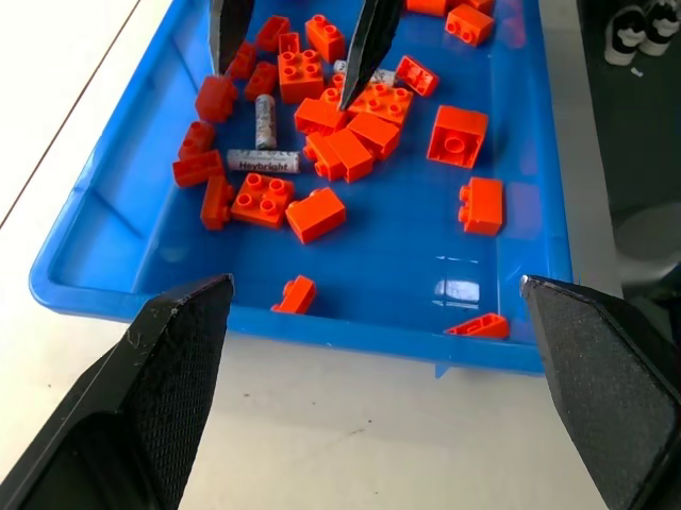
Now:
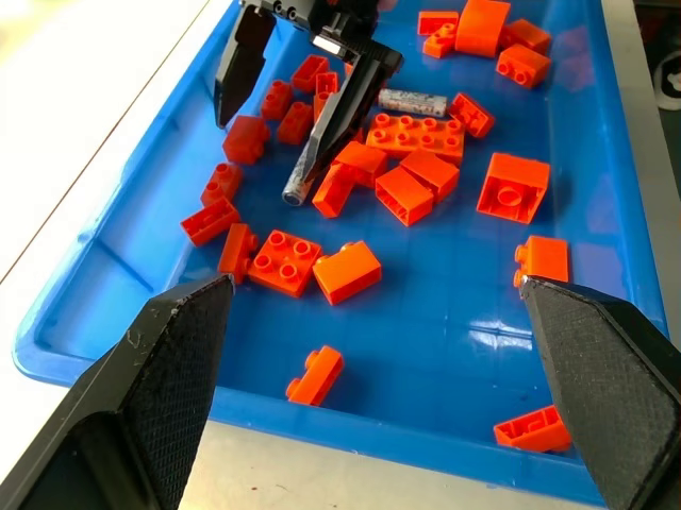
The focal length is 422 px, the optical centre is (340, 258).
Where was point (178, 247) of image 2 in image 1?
[163, 194]
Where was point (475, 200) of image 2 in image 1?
[425, 148]
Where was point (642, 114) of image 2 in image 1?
[571, 69]
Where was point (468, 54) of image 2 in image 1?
[419, 13]
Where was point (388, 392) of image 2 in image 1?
[355, 311]
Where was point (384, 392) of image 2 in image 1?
[351, 312]
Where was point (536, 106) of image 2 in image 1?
[481, 63]
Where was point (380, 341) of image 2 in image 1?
[346, 271]
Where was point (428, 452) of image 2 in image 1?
[386, 342]
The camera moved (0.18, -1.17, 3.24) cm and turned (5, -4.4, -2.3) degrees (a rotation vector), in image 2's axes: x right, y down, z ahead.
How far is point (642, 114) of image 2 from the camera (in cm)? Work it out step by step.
In image 1: (571, 69)
Lens distortion: small
With the camera's turn undone = (571, 69) rotated by (-5, 4.4, 2.3) degrees = (613, 114)
Disparity in x = 613 − 642 = -29 px
Pixels from centre = 613 − 340 = 273 px
Depth = (focal length × move right − pixels from centre × move ahead) ÷ disparity = (422 × 0.18 − 273 × 3.24) ÷ (-29) = (75.96 − 884.52) ÷ (-29) = -808.56 ÷ (-29) = 27.9 cm
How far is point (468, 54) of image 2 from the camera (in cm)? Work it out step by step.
In image 1: (419, 13)
Lens distortion: small
With the camera's turn undone = (419, 13) rotated by (-5, 4.4, 2.3) degrees = (458, 60)
Disparity in x = 458 − 468 = -10 px
Pixels from centre = 458 − 340 = 118 px
Depth = (focal length × move right − pixels from centre × move ahead) ÷ disparity = (422 × 0.18 − 118 × 3.24) ÷ (-10) = (75.96 − 382.32) ÷ (-10) = -306.36 ÷ (-10) = 30.6 cm
